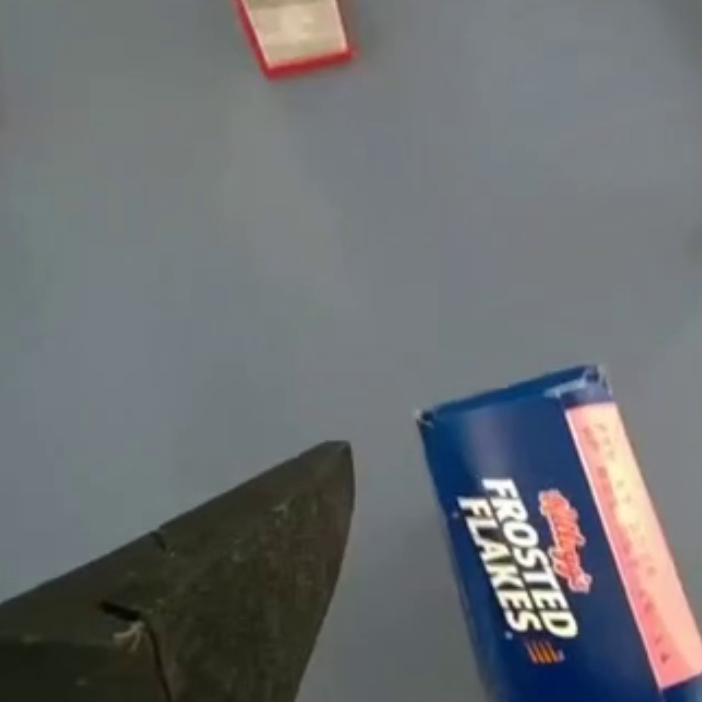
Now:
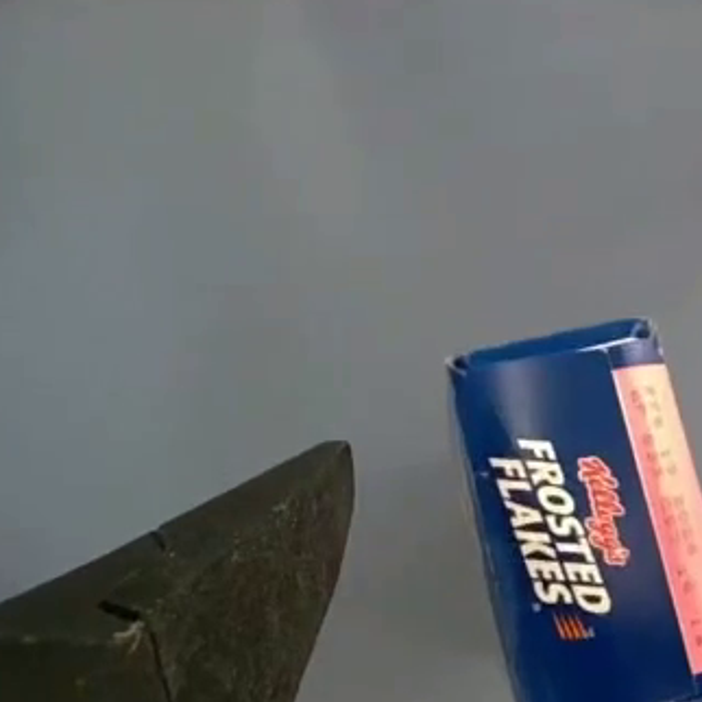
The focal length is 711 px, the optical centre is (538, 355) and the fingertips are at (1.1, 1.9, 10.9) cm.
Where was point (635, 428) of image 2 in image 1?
[590, 463]
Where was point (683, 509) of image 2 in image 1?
[639, 535]
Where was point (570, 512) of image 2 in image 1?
[534, 544]
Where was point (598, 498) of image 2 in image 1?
[559, 529]
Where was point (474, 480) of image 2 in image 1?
[446, 523]
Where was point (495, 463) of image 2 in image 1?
[464, 503]
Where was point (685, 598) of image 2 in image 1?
[647, 618]
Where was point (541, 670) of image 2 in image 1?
[518, 694]
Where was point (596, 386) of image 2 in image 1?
[550, 427]
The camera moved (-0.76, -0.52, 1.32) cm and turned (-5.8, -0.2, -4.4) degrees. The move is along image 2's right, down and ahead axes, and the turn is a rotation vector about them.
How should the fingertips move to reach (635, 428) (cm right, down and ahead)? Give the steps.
Same point in image 1: (590, 463)
Lens distortion: small
Without the rotation = (590, 463) rotated by (5.8, 0.2, 4.4) degrees = (586, 394)
Parallax in x = 586 - 635 = -49 px
Pixels from centre = 586 - 538 = 48 px
Depth = (focal length * move right - pixels from centre * move ahead) / parallax = (711 * (-0.76) - 48 * 1.32) / (-49) = (-540.36 - 63.36) / (-49) = -603.72 / (-49) = 12.3 cm
Right of the camera = (x - centre x) * depth / focal length = (635 - 538) * 12.3 / 711 = 1.7 cm
Down from the camera = (y - centre y) * depth / focal length = (428 - 355) * 12.3 / 711 = 1.3 cm
From the fingertips = (right, down, depth) - fingertips = (1.7, 1.3, 12.3) - (1.1, 1.9, 10.9) = (0.6, -0.6, 1.4) cm
Between the fingers? no
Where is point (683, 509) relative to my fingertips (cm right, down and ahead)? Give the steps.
Same point in image 1: (639, 535)
Lens distortion: small
Without the rotation = (639, 535) rotated by (5.8, 0.2, 4.4) degrees = (628, 467)
Parallax in x = 628 - 683 = -55 px
Pixels from centre = 628 - 538 = 90 px
Depth = (focal length * move right - pixels from centre * move ahead) / parallax = (711 * (-0.76) - 90 * 1.32) / (-55) = (-540.36 - 118.8) / (-55) = -659.16 / (-55) = 12.0 cm
Right of the camera = (x - centre x) * depth / focal length = (683 - 538) * 12.0 / 711 = 2.4 cm
Down from the camera = (y - centre y) * depth / focal length = (509 - 355) * 12.0 / 711 = 2.6 cm
From the fingertips = (right, down, depth) - fingertips = (2.4, 2.6, 12.0) - (1.1, 1.9, 10.9) = (1.3, 0.7, 1.1) cm
Between the fingers? maybe
